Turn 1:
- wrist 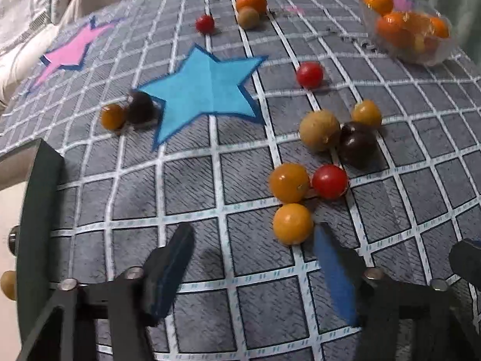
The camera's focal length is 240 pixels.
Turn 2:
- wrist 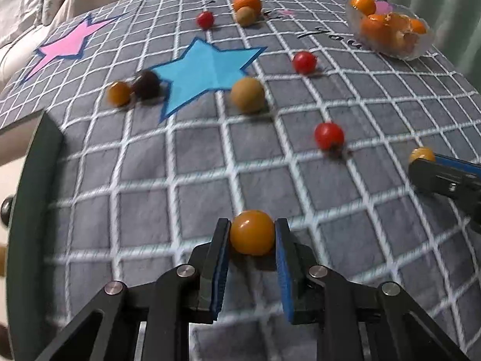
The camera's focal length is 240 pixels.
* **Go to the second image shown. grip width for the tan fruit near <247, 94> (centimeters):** 3
